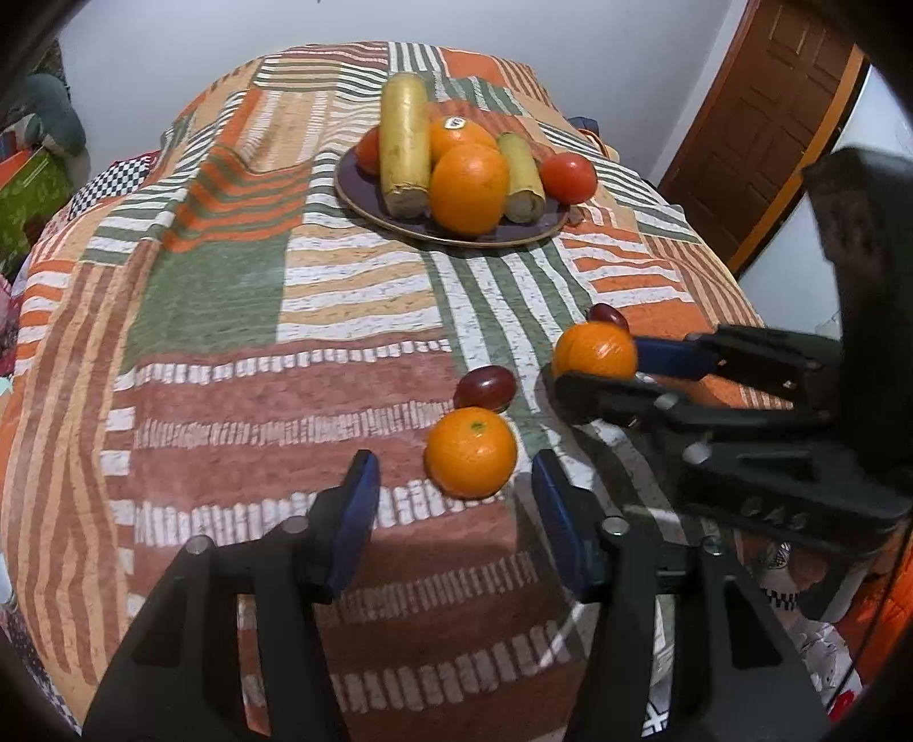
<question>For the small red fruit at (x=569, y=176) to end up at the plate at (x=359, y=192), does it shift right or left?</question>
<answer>left</answer>
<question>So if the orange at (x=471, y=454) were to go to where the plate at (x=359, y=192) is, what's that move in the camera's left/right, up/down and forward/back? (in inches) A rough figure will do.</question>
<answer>left 3, up 6, forward 4</answer>
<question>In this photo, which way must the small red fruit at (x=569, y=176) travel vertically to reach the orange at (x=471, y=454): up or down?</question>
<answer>down</answer>
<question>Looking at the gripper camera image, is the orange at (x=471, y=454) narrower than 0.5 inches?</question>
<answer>no</answer>
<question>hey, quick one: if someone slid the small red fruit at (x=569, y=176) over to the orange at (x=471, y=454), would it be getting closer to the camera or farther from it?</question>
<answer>closer</answer>
